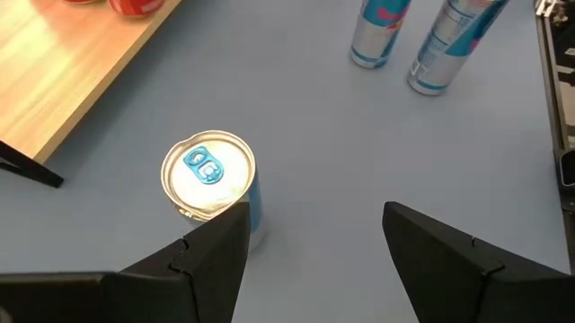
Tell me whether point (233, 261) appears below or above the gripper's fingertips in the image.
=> below
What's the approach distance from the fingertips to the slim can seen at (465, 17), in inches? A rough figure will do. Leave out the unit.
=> 8
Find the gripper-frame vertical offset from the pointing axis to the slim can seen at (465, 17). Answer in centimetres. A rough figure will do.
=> up 9
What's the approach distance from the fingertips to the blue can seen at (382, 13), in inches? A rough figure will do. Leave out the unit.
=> 10
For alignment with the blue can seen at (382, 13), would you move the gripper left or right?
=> right
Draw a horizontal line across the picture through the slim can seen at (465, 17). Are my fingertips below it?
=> yes
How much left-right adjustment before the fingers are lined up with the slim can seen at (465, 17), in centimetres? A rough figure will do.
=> right 16
